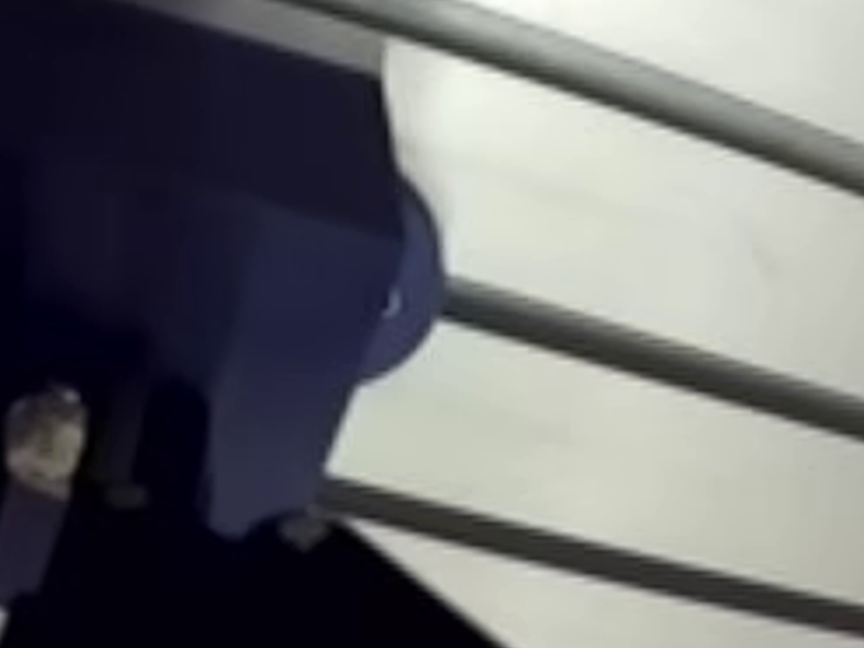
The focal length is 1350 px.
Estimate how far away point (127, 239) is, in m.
0.170
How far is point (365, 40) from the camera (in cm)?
23.1
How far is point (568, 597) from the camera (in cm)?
28.4
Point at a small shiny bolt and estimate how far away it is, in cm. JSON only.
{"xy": [47, 415], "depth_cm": 17.1}
